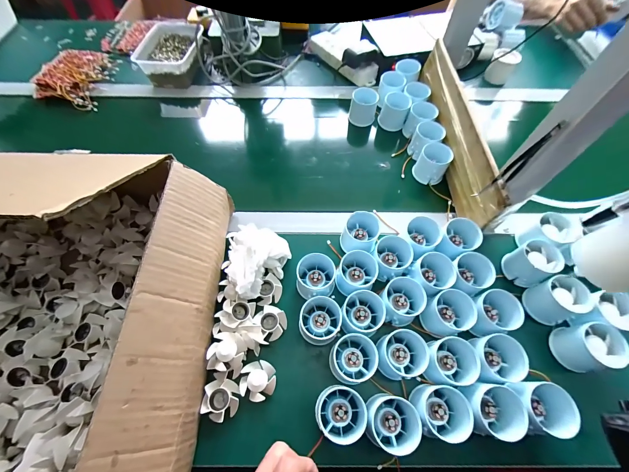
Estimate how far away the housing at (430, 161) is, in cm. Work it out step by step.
Endpoints: (443, 143), (421, 183)
True span ≈ 8.1 cm
Apparent span = √((443 − 421)² + (183 − 143)²) = 46 px
Focal length ≈ 280 px
Depth = focal length × true span / apparent span = 280 × 8.1 / 46 = 49.3 cm
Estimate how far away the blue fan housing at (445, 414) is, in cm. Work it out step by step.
Endpoints: (409, 401), (468, 401)
True span ≈ 6.5 cm
Apparent span = 468 − 409 = 59 px
Depth = focal length × true span / apparent span = 280 × 6.5 / 59 = 30.8 cm
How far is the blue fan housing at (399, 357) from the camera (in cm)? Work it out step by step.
Endpoints: (378, 354), (429, 354)
True span ≈ 6.3 cm
Apparent span = 429 − 378 = 51 px
Depth = focal length × true span / apparent span = 280 × 6.3 / 51 = 34.6 cm
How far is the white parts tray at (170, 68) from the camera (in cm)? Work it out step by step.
Endpoints: (130, 56), (198, 56)
True span ≈ 15.7 cm
Apparent span = 198 − 130 = 68 px
Depth = focal length × true span / apparent span = 280 × 15.7 / 68 = 64.6 cm
